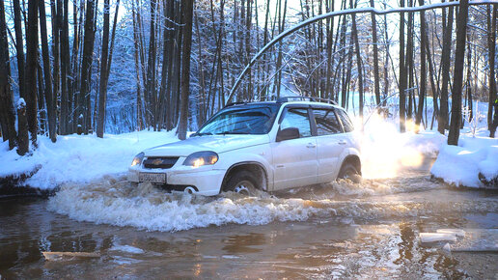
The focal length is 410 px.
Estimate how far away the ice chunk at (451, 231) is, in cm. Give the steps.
Opposite edges: (436, 230), (465, 233)
Real size: about 32.4 cm
Size in pixels = sqrt((465 - 436)^2 + (233 - 230)^2) = 29 px
Depth = focal length * real size / size in pixels = 410 * 32.4 / 29 = 458.1 cm
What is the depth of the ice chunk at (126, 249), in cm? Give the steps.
Opposite edges: (109, 248), (144, 252)
Real size: about 34.4 cm
Size in pixels = sqrt((144 - 109)^2 + (252 - 248)^2) = 35 px
Depth = focal length * real size / size in pixels = 410 * 34.4 / 35 = 403.0 cm
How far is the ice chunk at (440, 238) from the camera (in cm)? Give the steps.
Opposite edges: (419, 237), (456, 237)
Real size: about 39.1 cm
Size in pixels = 456 - 419 = 37 px
Depth = focal length * real size / size in pixels = 410 * 39.1 / 37 = 433.3 cm
